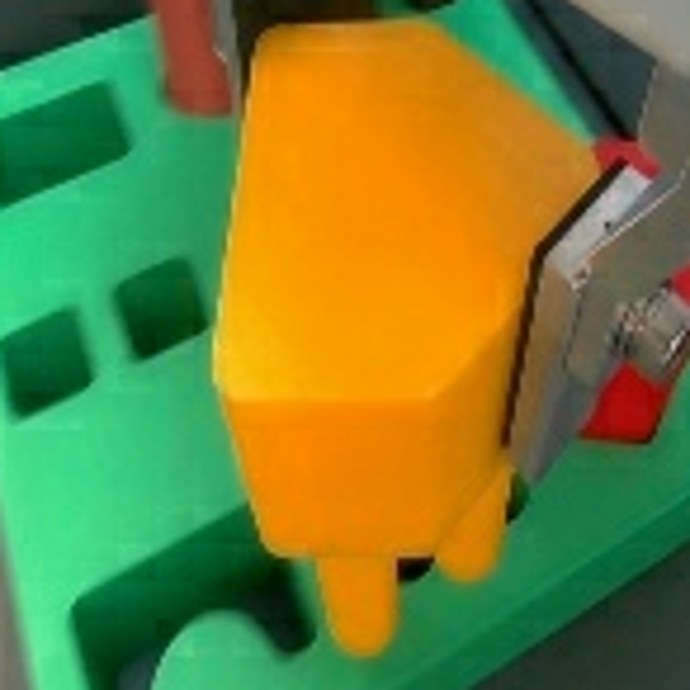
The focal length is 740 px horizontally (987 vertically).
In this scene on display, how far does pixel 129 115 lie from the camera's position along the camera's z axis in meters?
0.288

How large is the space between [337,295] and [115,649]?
157mm

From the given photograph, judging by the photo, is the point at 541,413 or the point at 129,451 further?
the point at 129,451

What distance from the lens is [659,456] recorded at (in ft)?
0.740

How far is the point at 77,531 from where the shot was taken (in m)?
0.212

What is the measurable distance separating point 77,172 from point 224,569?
0.500 ft

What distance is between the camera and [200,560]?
224 mm

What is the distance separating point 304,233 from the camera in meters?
0.119

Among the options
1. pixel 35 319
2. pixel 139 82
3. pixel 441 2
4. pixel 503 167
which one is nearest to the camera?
pixel 503 167

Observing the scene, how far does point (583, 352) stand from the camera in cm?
11.5

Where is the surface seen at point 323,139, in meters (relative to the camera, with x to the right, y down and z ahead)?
(-0.004, -0.026, 0.130)

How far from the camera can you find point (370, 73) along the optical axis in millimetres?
139

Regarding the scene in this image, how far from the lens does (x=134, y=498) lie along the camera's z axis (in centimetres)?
21.7

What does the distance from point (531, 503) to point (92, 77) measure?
208 mm

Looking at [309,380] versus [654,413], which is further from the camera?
[654,413]

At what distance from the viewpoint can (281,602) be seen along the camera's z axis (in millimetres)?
252

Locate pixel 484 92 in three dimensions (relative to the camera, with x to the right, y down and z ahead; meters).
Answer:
(0.026, -0.035, 0.138)

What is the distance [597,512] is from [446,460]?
0.386 feet

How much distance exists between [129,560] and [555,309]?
0.472 feet

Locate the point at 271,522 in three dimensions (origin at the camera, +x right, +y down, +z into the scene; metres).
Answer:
(-0.013, 0.023, 0.126)

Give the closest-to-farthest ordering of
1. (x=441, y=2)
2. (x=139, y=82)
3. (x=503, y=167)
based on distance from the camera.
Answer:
(x=503, y=167) < (x=139, y=82) < (x=441, y=2)

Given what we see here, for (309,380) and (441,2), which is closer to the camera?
(309,380)

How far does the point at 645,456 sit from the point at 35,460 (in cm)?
18.7
